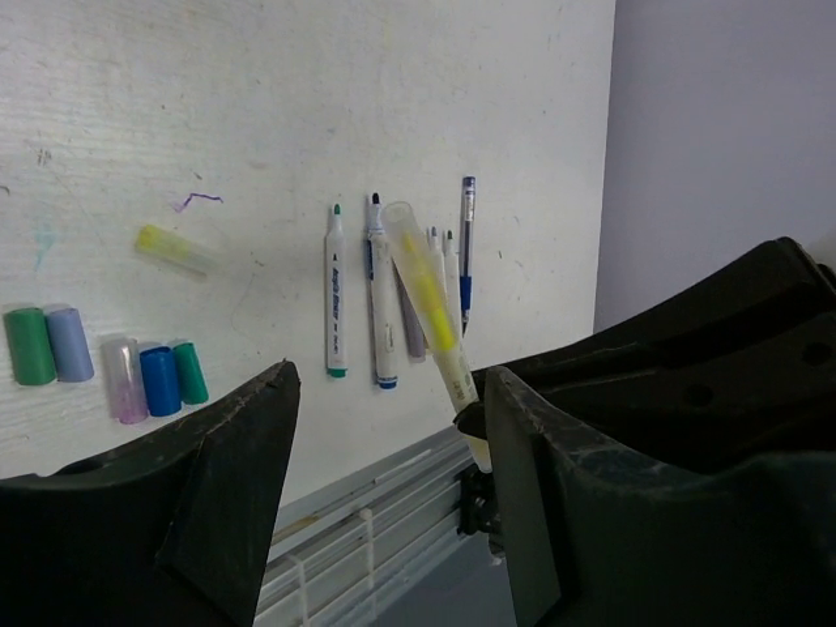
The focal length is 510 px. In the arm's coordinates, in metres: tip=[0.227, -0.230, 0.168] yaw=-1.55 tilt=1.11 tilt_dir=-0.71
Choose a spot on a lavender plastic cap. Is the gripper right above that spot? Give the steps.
Lavender plastic cap: at (120, 353)
Where the gripper would land: (137, 323)
Gap right in the picture ≈ -0.011 m
Gap up in the picture ≈ -0.012 m
Picture right, in the arm's axes = (cos(yaw), sin(yaw)) = (cos(-1.55), sin(-1.55)) = (0.021, -1.000)
Picture up, in the arm's axes = (-sin(yaw), cos(yaw)) = (1.000, 0.021)
Move = gap right × picture right + gap up × picture up = -0.011 × (0.021, -1.000) + (-0.012) × (1.000, 0.021) = (-0.012, 0.011) m
New position = tip + move = (0.227, -0.230) + (-0.012, 0.011) = (0.215, -0.219) m
Distance to move = √((-0.012)² + 0.011²) = 0.016 m
Lined up (within 0.02 m)? 0.016 < 0.02, so yes
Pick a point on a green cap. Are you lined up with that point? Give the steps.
Green cap: at (33, 365)
Where the gripper would land: (137, 323)
Gap right in the picture ≈ -0.045 m
Gap up in the picture ≈ -0.010 m
Picture right, in the arm's axes = (cos(yaw), sin(yaw)) = (cos(-1.55), sin(-1.55)) = (0.021, -1.000)
Picture up, in the arm's axes = (-sin(yaw), cos(yaw)) = (1.000, 0.021)
Move = gap right × picture right + gap up × picture up = -0.045 × (0.021, -1.000) + (-0.010) × (1.000, 0.021) = (-0.011, 0.045) m
New position = tip + move = (0.227, -0.230) + (-0.011, 0.045) = (0.216, -0.185) m
Distance to move = √((-0.011)² + 0.045²) = 0.046 m
Lined up (within 0.02 m)? 0.046 ≥ 0.02, so no
